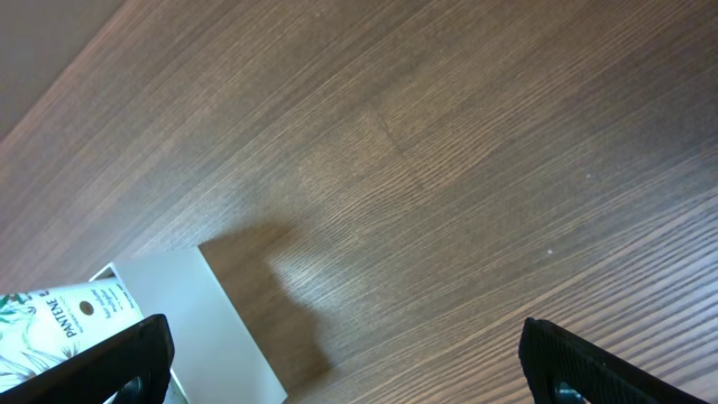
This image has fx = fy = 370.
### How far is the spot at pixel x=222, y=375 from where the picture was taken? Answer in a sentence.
It's 316 millimeters away.

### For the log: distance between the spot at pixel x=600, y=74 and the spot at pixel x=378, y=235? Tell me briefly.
Looks like 225 millimeters.

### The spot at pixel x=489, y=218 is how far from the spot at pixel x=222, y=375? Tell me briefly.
Roughly 269 millimeters in a straight line.

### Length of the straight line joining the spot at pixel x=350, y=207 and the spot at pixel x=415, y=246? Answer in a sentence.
They're about 70 millimeters apart.

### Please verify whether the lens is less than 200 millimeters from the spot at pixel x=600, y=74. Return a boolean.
false

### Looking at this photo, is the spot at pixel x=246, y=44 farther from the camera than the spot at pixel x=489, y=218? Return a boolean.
true

